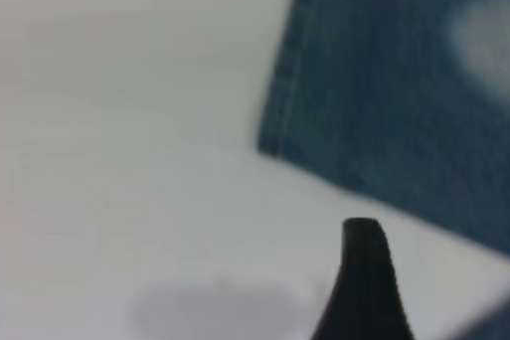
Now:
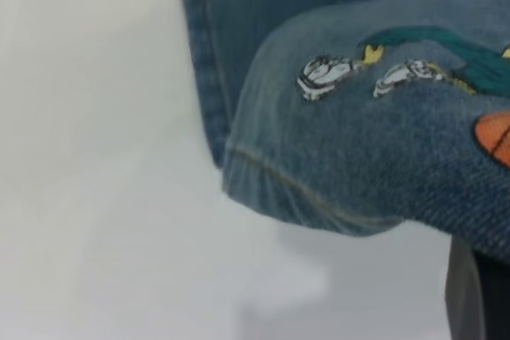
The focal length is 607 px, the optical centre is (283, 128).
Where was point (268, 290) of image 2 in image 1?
[313, 300]
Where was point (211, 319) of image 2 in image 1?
[260, 309]
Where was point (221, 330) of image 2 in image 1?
[266, 320]
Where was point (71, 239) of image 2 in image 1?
[160, 206]
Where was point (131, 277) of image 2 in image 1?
[202, 253]
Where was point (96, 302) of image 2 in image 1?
[167, 265]
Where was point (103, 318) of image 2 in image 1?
[169, 280]
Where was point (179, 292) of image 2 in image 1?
[239, 278]
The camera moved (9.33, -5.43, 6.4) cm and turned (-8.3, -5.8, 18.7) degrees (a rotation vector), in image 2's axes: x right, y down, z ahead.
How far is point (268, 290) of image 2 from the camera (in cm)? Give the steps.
Match in image 1: (313, 300)
Lens distortion: small
Without the rotation = (313, 300) rotated by (8.3, 5.8, -18.7) degrees = (411, 183)
Shift in x = 411 - 268 = 143 px
Pixels from centre = 411 - 283 = 128 px
Depth = (focal length × move right - pixels from centre × move ahead) / shift = (607 × 9.33 - 128 × 6.4) / 143 = (5663.31 - 819.2) / 143 = 4844.11 / 143 = 33.9 cm
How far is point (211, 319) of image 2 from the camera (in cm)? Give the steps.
Match in image 1: (260, 309)
Lens distortion: small
Without the rotation = (260, 309) rotated by (8.3, 5.8, -18.7) degrees = (364, 207)
Shift in x = 364 - 211 = 153 px
Pixels from centre = 364 - 283 = 81 px
Depth = (focal length × move right - pixels from centre × move ahead) / shift = (607 × 9.33 - 81 × 6.4) / 153 = (5663.31 - 518.4) / 153 = 5144.91 / 153 = 33.6 cm
